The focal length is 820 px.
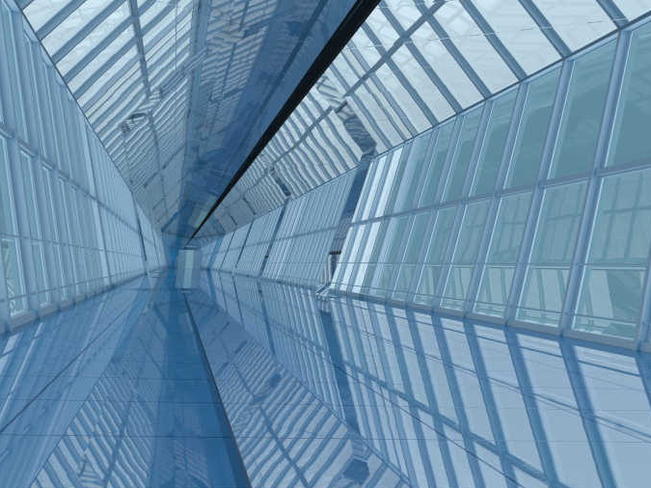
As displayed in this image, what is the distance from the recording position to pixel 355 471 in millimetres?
3597

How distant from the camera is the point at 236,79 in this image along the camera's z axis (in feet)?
46.2

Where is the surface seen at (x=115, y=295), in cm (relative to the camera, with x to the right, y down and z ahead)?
(-450, 100, 1885)

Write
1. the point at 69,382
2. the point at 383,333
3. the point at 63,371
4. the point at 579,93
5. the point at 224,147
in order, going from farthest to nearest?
the point at 579,93, the point at 224,147, the point at 383,333, the point at 63,371, the point at 69,382

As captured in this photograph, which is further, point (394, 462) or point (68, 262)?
point (68, 262)

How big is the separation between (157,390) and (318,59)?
7.52 meters

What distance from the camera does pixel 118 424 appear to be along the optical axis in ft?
14.2

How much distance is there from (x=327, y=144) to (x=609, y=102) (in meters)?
11.1

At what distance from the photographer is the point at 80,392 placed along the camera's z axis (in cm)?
526

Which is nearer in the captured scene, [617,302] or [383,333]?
[383,333]

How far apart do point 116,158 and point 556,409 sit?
64.2ft

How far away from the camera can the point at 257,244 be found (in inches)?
2450

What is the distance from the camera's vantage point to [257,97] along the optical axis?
15170 millimetres

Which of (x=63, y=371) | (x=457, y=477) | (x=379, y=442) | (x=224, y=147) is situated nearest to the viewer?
(x=457, y=477)

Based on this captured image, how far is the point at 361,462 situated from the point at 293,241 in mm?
40112

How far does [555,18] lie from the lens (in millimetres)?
11022

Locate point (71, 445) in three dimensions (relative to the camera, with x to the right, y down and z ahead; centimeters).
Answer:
(-105, 78, 383)

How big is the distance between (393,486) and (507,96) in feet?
118

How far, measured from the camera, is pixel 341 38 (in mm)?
10880

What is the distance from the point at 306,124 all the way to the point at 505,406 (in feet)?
43.4

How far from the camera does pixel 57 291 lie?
42.4ft

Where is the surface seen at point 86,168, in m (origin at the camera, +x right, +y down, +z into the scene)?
(-6.43, -1.99, 22.55)

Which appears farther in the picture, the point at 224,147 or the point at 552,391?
the point at 224,147
